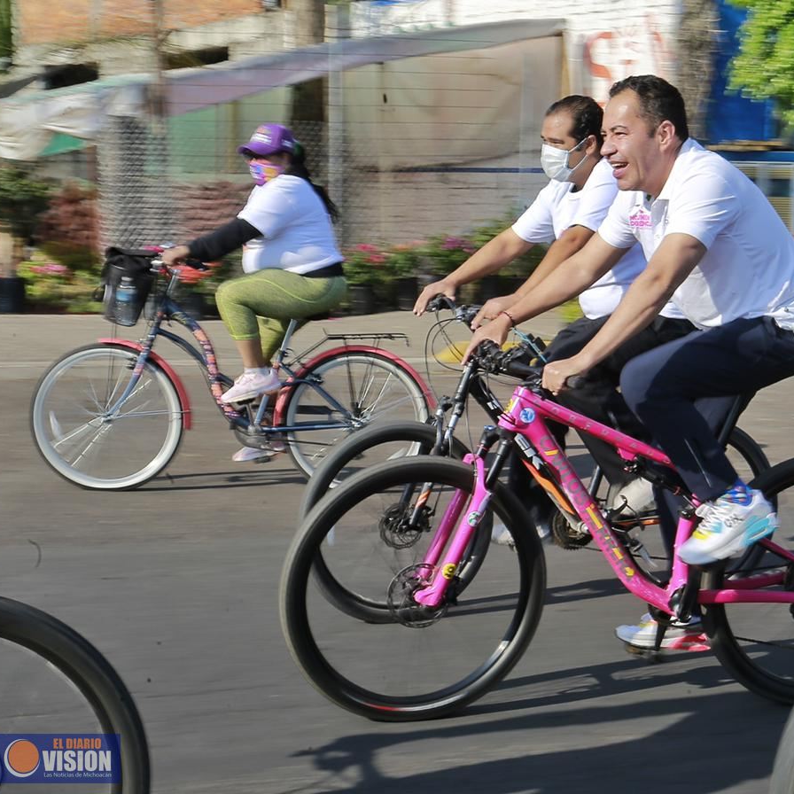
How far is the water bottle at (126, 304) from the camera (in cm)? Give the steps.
Edges: (127, 276), (129, 326)
True size ≈ 25.1 cm
Size in the image = √((129 − 127)² + (326 − 276)²) = 50 px
Focal length ≈ 1330 px
Depth = focal length × true size / size in the image = 1330 × 25.1 / 50 = 667.7 cm
